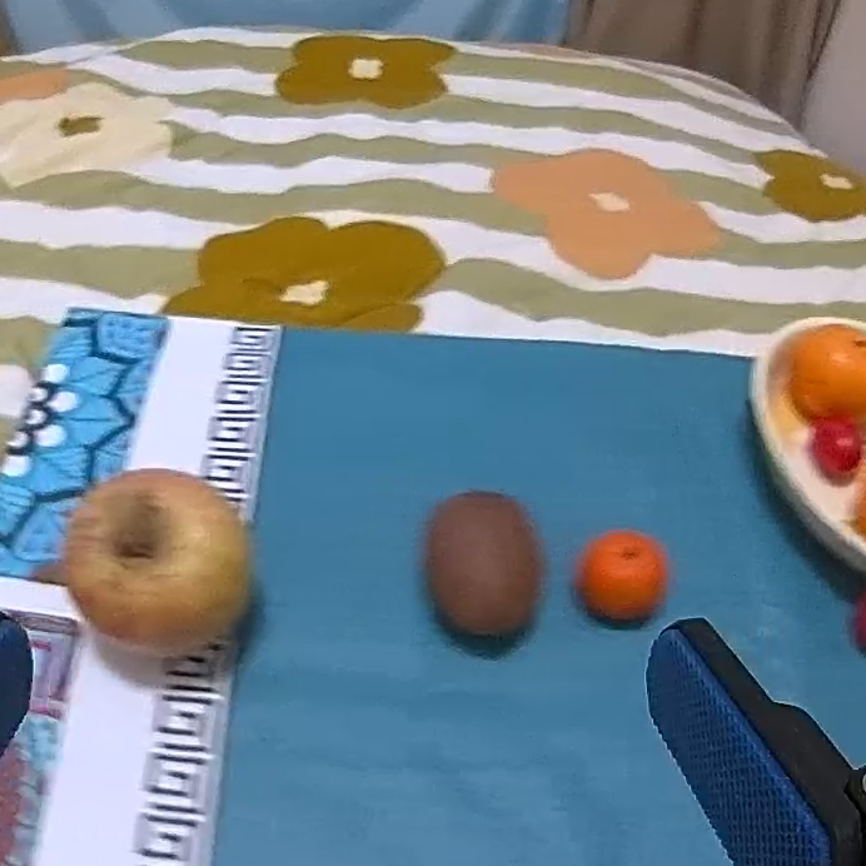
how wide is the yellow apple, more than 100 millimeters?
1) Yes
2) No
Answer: 2
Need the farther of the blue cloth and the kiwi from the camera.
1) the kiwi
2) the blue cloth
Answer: 1
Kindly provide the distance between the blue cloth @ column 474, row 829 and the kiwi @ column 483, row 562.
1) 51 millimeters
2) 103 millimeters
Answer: 2
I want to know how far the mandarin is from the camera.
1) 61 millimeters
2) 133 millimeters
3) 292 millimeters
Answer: 3
